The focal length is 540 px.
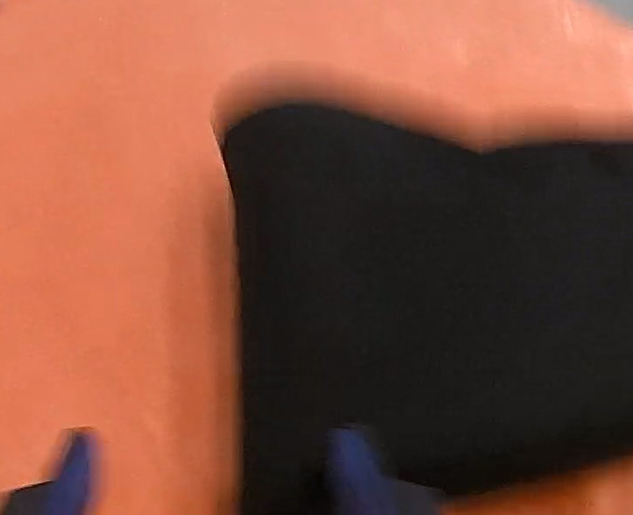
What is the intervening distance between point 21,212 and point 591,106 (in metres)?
0.48

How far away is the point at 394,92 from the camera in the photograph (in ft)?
1.45

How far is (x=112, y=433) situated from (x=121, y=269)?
10.1 cm

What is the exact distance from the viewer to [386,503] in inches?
3.48

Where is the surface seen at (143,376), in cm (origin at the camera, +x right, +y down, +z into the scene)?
(-7.2, 5.0, 21.9)

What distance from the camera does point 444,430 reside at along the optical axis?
155mm

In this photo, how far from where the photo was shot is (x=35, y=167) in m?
0.36

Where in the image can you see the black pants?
(497,295)

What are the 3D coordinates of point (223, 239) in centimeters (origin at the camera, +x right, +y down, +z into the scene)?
(-5.0, -1.0, 29.1)

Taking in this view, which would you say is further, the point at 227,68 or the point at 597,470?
the point at 227,68

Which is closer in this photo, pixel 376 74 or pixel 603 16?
pixel 376 74

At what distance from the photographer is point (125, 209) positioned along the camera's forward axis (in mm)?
315

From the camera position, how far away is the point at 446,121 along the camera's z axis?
0.40m

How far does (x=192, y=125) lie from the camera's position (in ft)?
1.31

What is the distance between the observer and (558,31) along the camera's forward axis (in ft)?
2.06

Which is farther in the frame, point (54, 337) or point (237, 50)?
point (237, 50)

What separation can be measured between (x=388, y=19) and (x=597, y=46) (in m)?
0.27

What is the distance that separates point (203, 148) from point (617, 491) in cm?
31.9

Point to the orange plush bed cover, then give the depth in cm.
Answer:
(6, 277), 26.7 cm
